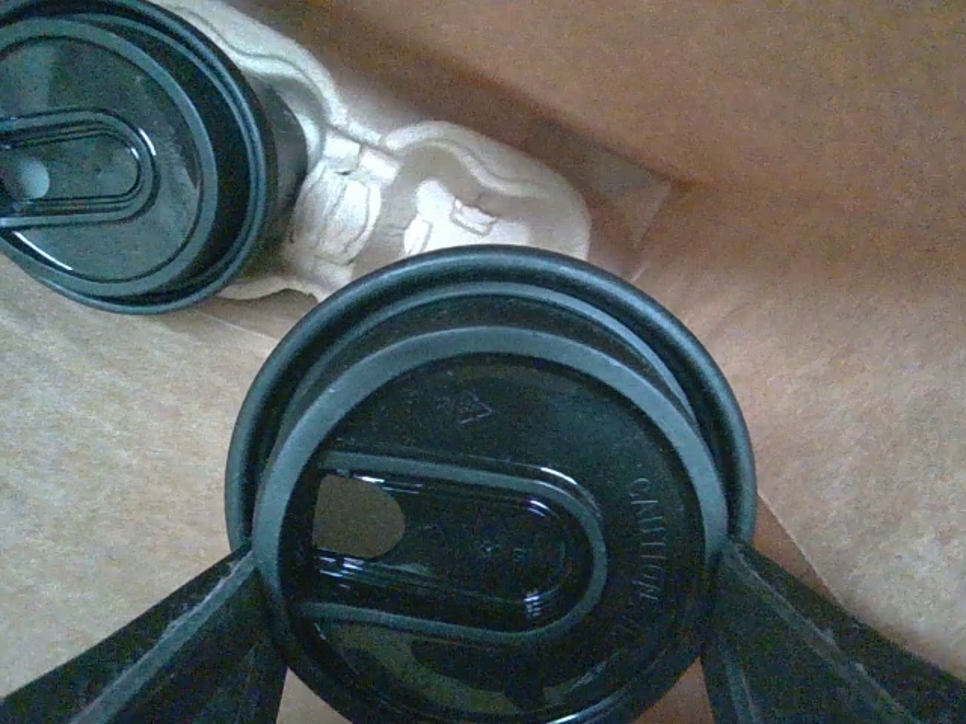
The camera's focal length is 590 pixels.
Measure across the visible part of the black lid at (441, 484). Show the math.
Real size ≈ 8.8 cm
Edge pixels: (228, 484), (753, 484)
Size in the image = 753 - 228 = 525 px
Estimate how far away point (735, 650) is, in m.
0.085
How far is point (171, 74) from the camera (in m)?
0.146
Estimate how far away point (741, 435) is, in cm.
9.7
